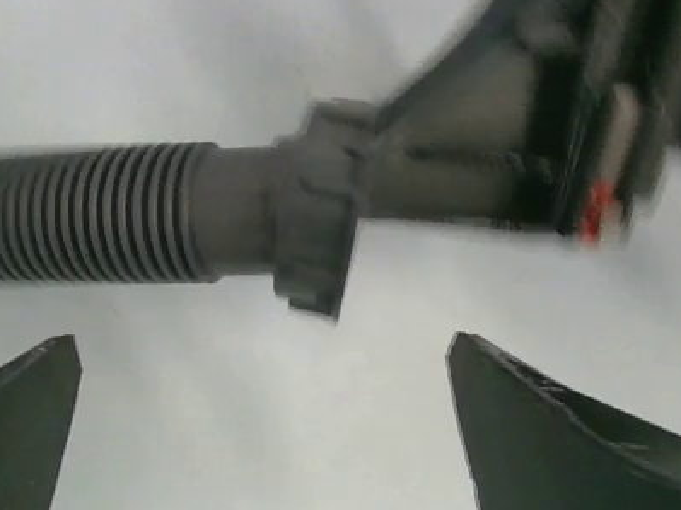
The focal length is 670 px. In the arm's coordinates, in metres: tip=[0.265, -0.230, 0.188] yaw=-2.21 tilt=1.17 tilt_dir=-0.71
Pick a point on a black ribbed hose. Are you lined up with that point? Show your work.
Black ribbed hose: pixel (169, 212)
Spot straight below the gripper: (205, 397)
Error right in the image ~ -0.020 m
Error up in the image ~ 0.045 m
Image right, in the arm's axes = (cos(yaw), sin(yaw)) = (cos(-2.21), sin(-2.21)) = (-0.597, -0.803)
Image up, in the arm's axes = (-sin(yaw), cos(yaw)) = (0.803, -0.597)
Move = error right * image right + error up * image up = -0.020 * (-0.597, -0.803) + 0.045 * (0.803, -0.597) = (0.048, -0.011) m
Target = tip + move = (0.265, -0.230) + (0.048, -0.011) = (0.313, -0.241) m
Length of the move = sqrt(0.048**2 + (-0.011)**2) = 0.049 m
Lined up (within 0.02 m)? 0.049 >= 0.02, so no
